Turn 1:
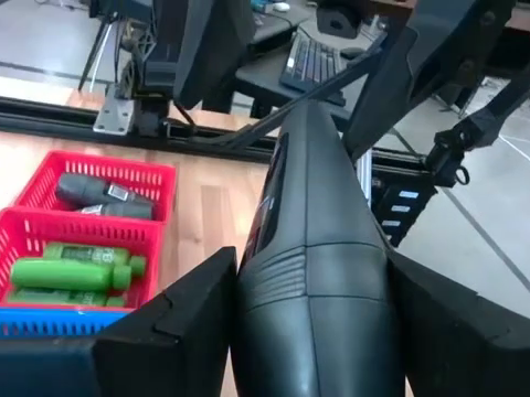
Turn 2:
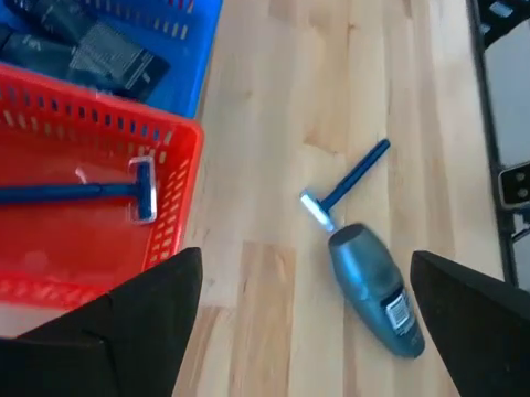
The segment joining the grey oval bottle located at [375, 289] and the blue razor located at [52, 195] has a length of 8.6 inches.
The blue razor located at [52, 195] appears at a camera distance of 8.5 inches.
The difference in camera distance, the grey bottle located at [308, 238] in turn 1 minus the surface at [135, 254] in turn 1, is -12.6 inches.
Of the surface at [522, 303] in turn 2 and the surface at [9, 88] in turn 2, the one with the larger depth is the surface at [9, 88] in turn 2.
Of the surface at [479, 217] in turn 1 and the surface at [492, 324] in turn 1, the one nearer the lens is the surface at [492, 324] in turn 1.
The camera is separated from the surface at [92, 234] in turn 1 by 15.1 inches.
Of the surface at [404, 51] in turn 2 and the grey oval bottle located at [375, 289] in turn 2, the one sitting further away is the surface at [404, 51] in turn 2.
